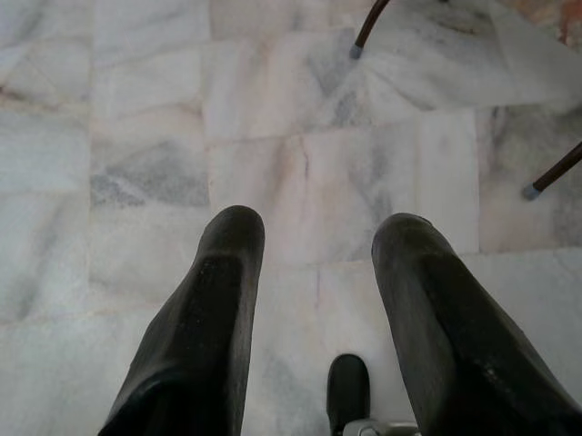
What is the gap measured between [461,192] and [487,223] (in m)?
0.08

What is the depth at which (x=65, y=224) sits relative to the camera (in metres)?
0.75

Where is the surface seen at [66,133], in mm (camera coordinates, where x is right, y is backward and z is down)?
(-514, -825, -185)

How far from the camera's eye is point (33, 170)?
2.631 feet

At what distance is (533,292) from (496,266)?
7.5 cm

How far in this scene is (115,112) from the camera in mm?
834

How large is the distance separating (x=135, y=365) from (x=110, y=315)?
0.72 m

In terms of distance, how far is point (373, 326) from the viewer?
0.65 m

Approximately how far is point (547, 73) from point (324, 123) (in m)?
0.53

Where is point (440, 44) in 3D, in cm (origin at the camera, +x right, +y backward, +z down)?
(33.8, -85.4, -40.1)

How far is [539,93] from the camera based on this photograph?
81.5 centimetres

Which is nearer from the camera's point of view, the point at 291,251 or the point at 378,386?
the point at 378,386

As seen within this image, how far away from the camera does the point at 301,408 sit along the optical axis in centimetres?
62.0

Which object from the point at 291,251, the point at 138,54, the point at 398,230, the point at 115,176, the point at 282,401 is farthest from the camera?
the point at 138,54

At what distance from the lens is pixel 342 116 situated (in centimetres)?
79.2

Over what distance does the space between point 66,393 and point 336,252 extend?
21.54 inches

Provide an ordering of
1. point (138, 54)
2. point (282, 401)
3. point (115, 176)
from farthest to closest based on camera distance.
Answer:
point (138, 54)
point (115, 176)
point (282, 401)

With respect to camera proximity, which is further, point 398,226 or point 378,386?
point 378,386

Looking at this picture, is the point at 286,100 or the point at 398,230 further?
the point at 286,100

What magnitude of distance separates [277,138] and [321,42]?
0.888 ft

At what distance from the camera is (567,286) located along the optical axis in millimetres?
663

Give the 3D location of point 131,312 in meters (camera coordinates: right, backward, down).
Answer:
(-0.307, -0.688, 0.180)

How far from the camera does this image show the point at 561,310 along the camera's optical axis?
2.140ft
